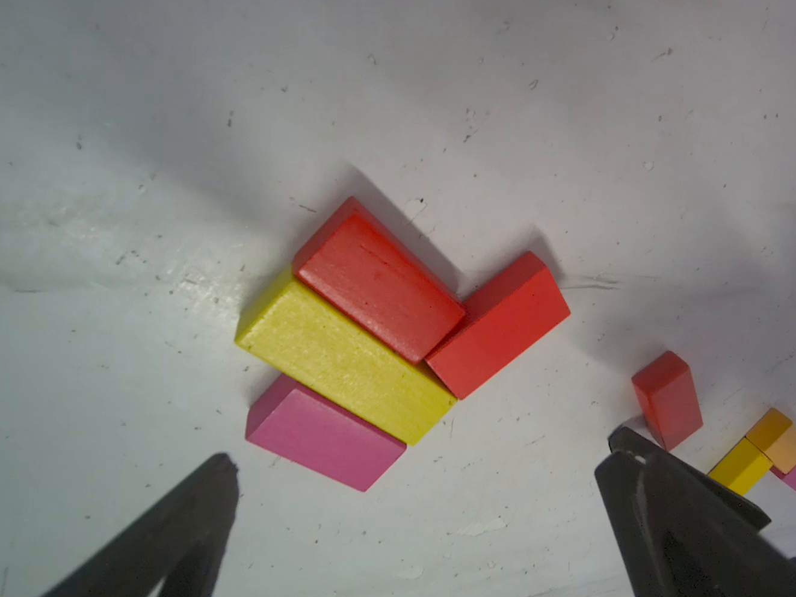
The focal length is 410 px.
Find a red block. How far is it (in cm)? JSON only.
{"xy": [354, 263], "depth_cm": 13.6}
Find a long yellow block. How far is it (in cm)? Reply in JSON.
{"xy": [302, 336], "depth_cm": 14.0}
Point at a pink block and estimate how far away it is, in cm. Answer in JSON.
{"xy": [298, 424], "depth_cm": 15.3}
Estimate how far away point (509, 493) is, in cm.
23.8
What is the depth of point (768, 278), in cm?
23.7
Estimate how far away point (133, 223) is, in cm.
12.3
